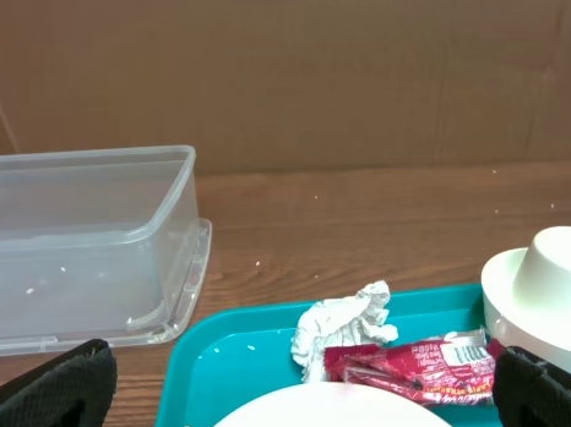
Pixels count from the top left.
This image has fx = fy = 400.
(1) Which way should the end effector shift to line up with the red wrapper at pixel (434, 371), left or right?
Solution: right
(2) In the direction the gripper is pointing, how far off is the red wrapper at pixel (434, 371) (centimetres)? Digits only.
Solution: 12.4
